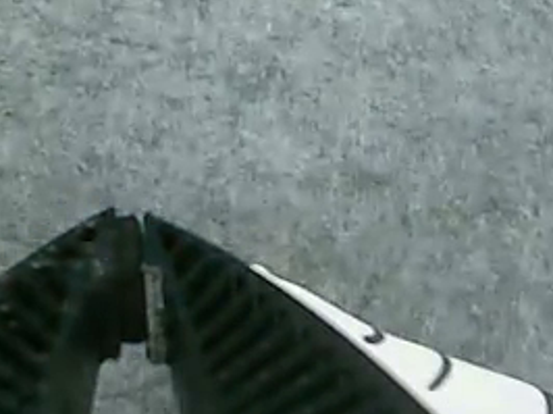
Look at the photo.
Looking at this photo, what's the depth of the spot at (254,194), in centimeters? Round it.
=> 20
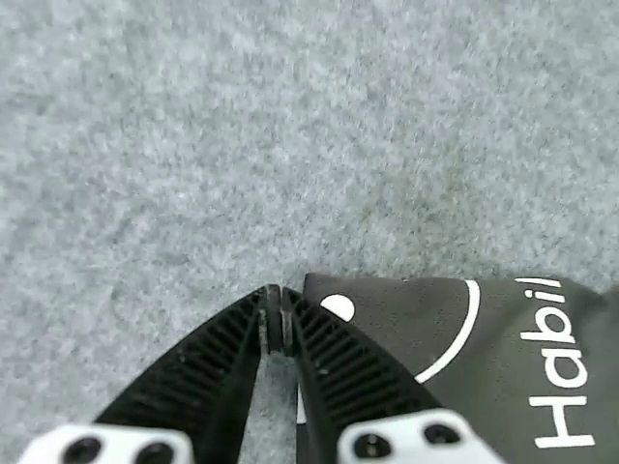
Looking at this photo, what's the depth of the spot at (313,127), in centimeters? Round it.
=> 17
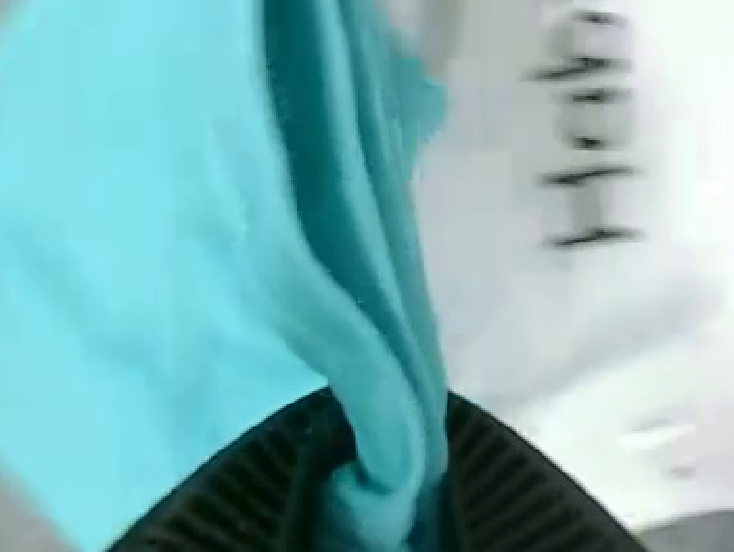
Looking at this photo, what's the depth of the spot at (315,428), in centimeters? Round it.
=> 12
